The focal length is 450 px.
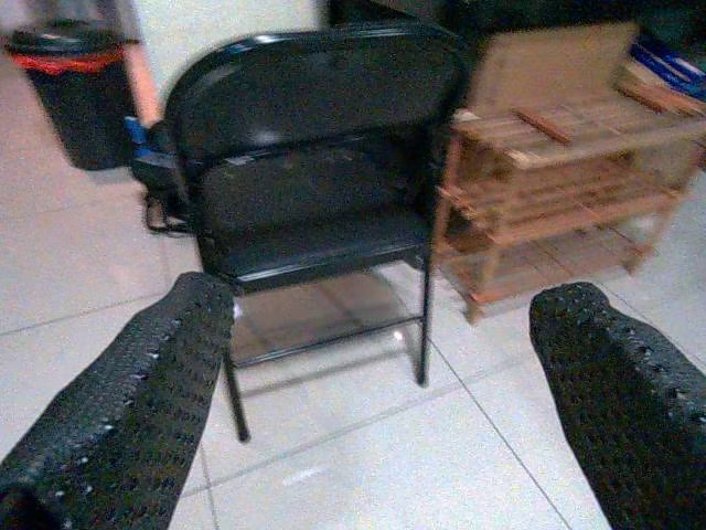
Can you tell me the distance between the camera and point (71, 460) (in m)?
0.052

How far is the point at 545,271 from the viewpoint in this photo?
4.003ft

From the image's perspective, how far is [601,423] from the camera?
7.5 centimetres

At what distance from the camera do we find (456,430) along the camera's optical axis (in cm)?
88.7

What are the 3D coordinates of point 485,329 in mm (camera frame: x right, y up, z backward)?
(320, -175, -1073)

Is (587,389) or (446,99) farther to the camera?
(446,99)

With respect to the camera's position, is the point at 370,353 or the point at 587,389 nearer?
the point at 587,389

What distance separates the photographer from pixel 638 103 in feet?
3.356

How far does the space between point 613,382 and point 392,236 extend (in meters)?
0.710

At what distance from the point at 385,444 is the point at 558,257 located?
0.743 metres

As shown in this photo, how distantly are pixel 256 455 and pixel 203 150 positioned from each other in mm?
587

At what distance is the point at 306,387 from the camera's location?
963 mm

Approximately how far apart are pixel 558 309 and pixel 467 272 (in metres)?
1.110

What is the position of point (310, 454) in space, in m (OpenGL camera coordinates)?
(-0.082, -0.382, -0.858)

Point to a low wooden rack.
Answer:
(574, 166)

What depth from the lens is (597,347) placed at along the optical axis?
0.077 m

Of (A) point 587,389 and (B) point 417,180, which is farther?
(B) point 417,180

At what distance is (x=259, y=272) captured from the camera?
713mm
